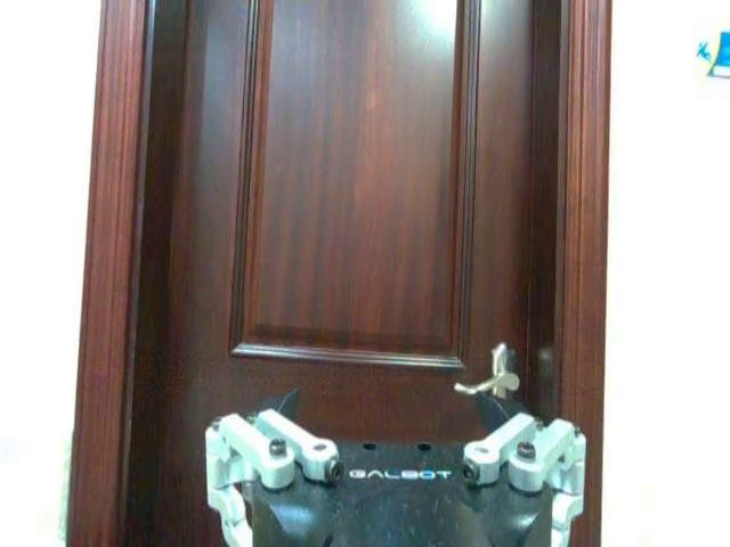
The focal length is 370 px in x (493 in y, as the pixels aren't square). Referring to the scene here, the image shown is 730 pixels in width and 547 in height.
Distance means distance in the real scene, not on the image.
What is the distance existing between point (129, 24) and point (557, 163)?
0.785 m

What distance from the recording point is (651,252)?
667 millimetres

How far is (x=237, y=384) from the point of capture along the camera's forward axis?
73.5 cm

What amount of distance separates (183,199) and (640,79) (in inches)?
34.95

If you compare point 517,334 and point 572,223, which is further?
point 517,334

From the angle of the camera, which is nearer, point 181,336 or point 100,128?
point 100,128

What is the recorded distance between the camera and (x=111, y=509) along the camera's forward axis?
0.604m

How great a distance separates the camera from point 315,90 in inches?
30.52

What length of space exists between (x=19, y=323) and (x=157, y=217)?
25.2 centimetres

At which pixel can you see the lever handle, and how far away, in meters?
[502, 378], 0.733 meters

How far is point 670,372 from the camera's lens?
0.657m

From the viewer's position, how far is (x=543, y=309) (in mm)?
702

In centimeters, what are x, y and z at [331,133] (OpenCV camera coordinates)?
(-8.5, -21.9, 77.2)

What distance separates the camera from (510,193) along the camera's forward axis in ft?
2.523

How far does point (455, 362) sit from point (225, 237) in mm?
500

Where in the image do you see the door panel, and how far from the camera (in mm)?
(359, 184), 770 mm

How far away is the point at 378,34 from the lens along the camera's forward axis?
2.547ft

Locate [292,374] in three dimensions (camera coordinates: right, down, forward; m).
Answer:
(-0.158, 0.148, 0.737)
